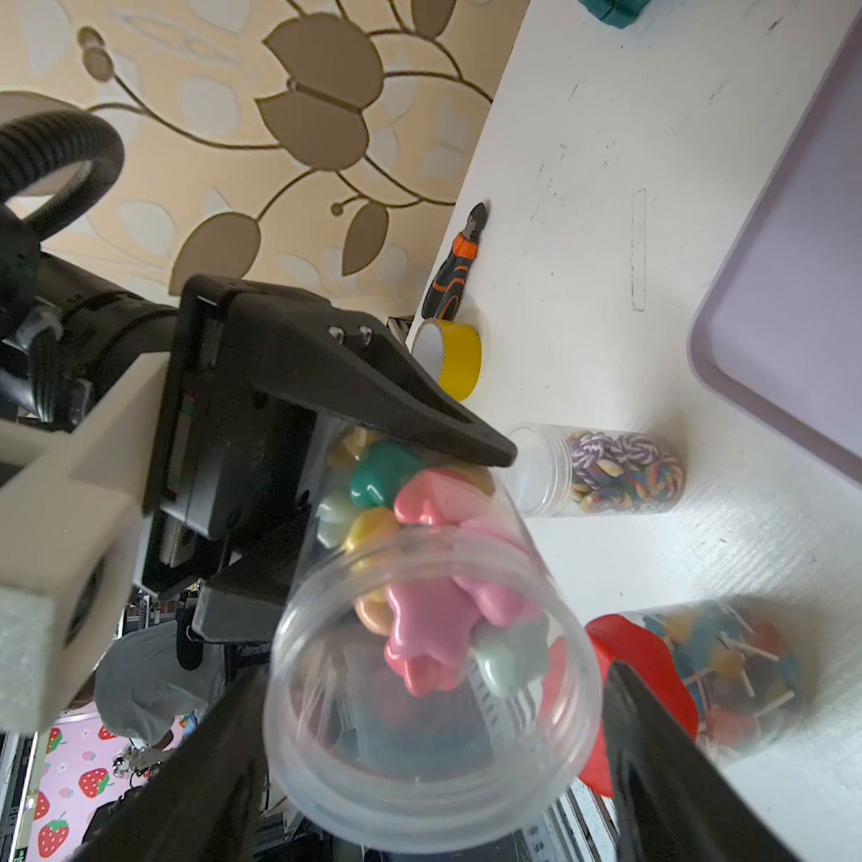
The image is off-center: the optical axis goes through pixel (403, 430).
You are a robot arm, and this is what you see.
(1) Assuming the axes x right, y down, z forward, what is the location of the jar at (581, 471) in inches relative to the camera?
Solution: 3.7, 1.1, 11.3
